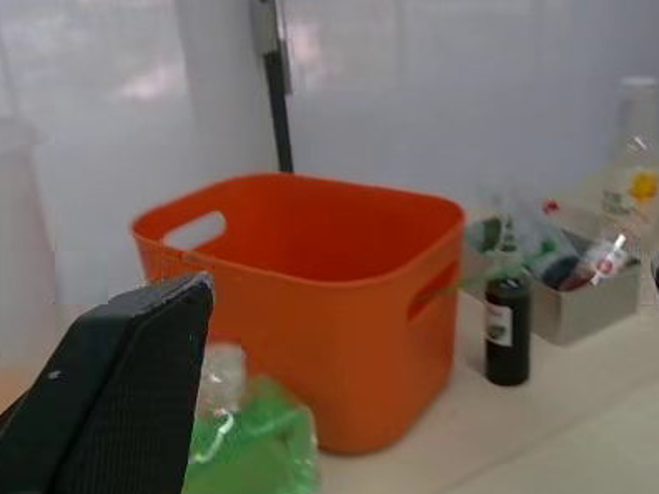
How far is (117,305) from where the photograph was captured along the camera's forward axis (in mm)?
86

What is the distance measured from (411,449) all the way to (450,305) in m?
0.113

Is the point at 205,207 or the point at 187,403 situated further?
the point at 205,207

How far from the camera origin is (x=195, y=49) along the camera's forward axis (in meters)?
0.784

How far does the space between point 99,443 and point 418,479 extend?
0.420 meters

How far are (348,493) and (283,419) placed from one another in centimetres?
8.6

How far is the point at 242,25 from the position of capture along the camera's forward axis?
2.607 feet

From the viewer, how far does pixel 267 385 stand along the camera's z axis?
1.397 ft

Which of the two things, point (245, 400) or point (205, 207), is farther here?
point (205, 207)

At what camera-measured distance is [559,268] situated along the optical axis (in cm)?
61.1

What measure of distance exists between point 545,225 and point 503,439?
248 millimetres

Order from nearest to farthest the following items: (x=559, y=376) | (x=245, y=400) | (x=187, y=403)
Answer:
(x=187, y=403), (x=245, y=400), (x=559, y=376)

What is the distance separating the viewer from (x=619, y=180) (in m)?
0.683

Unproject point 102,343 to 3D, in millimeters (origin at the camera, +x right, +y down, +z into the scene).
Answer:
(-25, 10, 74)

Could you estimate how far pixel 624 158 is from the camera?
0.677 meters

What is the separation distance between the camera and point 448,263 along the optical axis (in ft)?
1.595

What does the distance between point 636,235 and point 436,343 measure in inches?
12.75

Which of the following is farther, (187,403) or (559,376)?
(559,376)

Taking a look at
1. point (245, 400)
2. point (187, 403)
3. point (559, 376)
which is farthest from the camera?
point (559, 376)

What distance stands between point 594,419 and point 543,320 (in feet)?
0.393

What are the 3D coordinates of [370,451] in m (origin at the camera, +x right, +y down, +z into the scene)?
(0.030, 0.148, 0.482)

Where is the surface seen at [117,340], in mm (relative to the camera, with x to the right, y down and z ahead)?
(-23, 10, 74)

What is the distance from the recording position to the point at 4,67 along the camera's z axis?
2.316 ft
